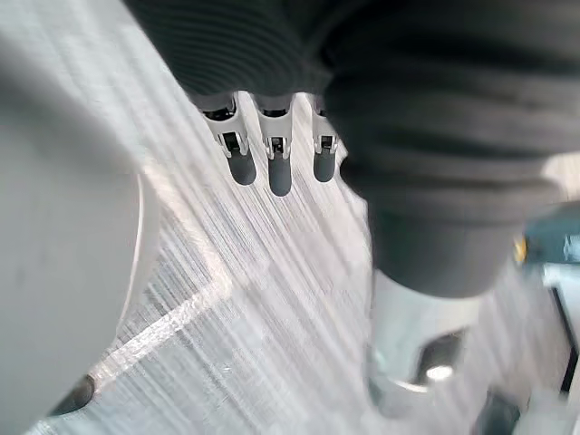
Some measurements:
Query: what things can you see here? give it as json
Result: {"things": ["robot hand fingers", "black ribbed sleeve", "rounded pale grey part", "streaky surface", "blurry teal object"]}
Query: Give the 3D distance separating point <156, 421> and the tape seen at <173, 317>.
Result: 18.3 centimetres.
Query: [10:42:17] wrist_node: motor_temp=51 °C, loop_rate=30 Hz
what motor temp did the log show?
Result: the log showed a motor temp of 51 °C.
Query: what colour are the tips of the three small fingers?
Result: dark grey
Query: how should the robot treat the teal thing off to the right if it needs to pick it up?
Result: get a clearer view of it first, then close in slowly and grip it gently.
